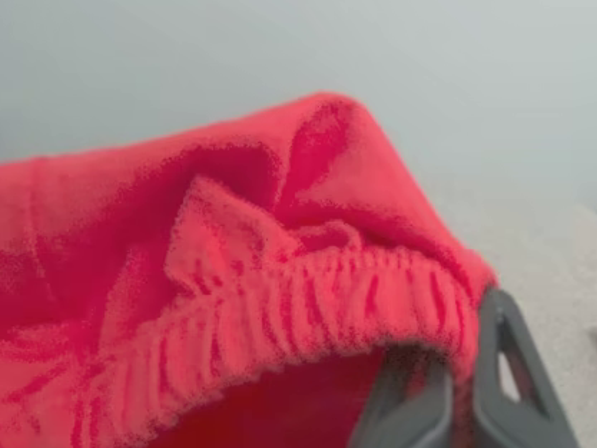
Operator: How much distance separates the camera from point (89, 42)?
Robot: approx. 62.7 cm
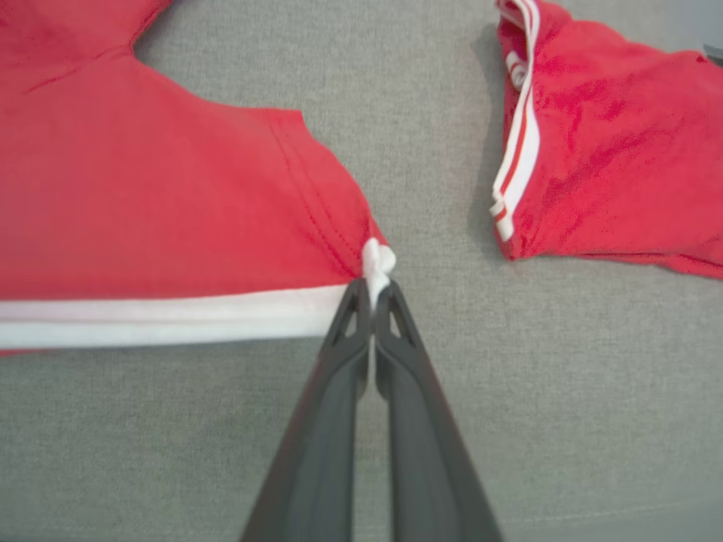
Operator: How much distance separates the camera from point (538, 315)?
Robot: approx. 20.5 cm
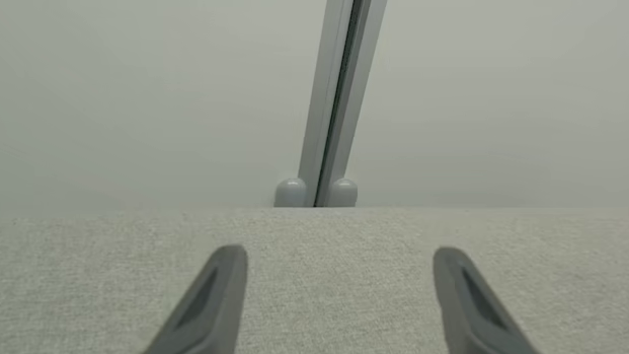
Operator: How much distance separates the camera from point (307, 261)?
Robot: approx. 27.1 cm
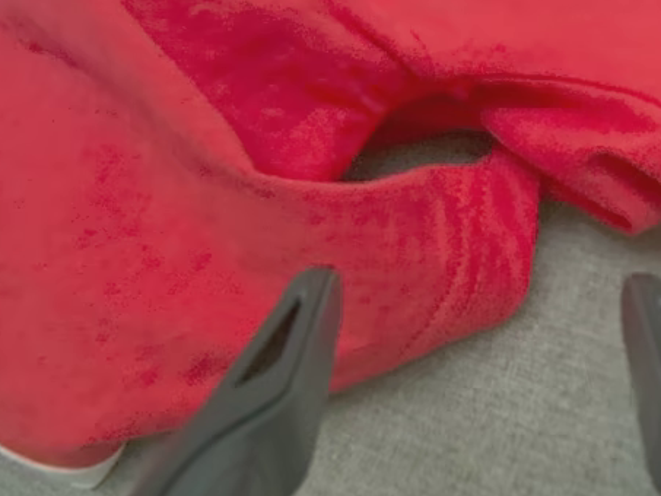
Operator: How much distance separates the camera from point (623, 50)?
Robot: approx. 12.9 cm
